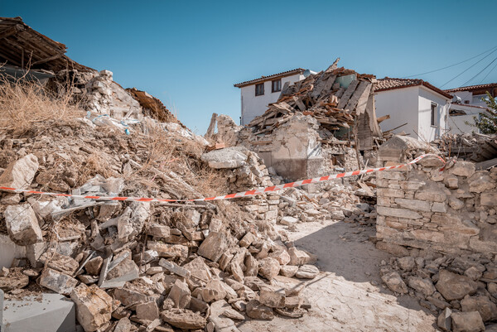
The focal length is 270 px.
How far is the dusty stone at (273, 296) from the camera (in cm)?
322.7
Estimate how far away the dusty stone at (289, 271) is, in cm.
425.8
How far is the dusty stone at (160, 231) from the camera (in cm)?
362.3
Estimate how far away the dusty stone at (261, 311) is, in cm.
313.7
